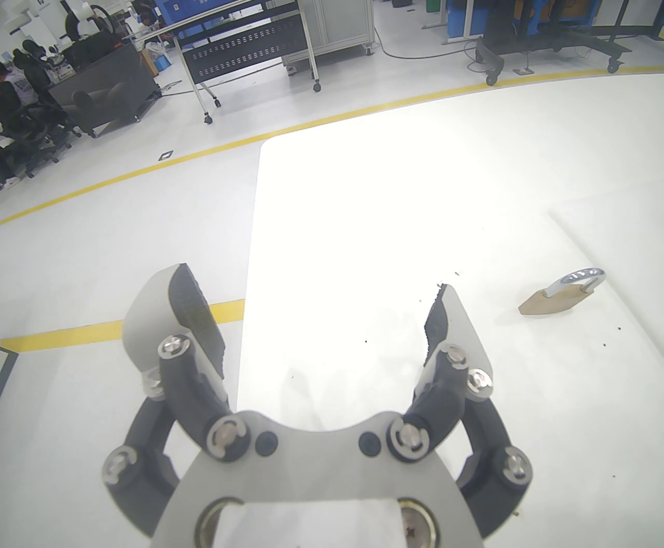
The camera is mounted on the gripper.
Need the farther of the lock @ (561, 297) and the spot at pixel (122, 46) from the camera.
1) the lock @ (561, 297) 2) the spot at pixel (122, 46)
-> 2)
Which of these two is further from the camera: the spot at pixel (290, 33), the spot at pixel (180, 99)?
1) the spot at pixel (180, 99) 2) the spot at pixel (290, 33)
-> 1)
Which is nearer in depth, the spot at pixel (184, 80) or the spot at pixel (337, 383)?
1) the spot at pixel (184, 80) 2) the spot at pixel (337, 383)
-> 2)
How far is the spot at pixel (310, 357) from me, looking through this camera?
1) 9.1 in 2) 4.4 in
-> 1)
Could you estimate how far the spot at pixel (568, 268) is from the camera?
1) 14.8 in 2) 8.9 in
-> 2)
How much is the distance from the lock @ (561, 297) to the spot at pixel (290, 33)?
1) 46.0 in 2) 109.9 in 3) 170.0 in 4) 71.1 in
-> 2)
